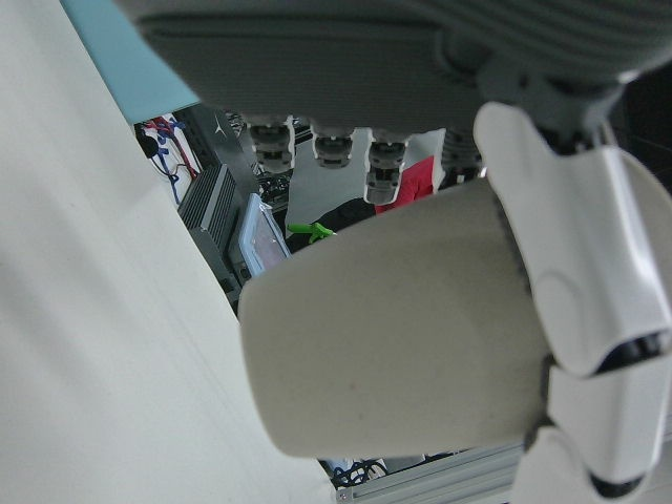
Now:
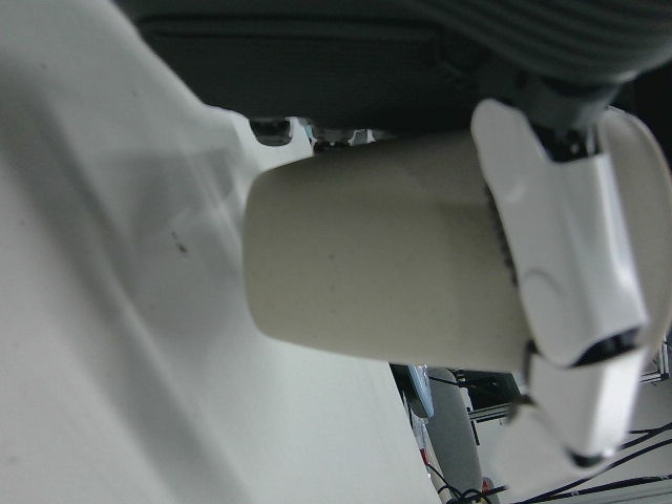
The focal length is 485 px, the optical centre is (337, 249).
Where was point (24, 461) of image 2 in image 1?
out of view
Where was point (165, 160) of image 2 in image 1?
out of view
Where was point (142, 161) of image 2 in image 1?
out of view
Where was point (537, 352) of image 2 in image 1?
on the gripper
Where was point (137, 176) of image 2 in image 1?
out of view
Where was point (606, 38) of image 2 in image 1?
on the gripper
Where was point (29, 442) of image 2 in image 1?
out of view
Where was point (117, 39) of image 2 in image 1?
out of view
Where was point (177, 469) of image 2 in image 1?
out of view
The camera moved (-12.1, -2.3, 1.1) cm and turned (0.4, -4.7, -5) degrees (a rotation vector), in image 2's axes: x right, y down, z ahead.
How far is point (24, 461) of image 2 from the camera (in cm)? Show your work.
Match in image 1: out of view, so can't triangulate
Depth ≈ 9.6 cm
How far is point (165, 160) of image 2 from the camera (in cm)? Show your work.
Match in image 1: out of view, so can't triangulate
Depth ≈ 18.4 cm
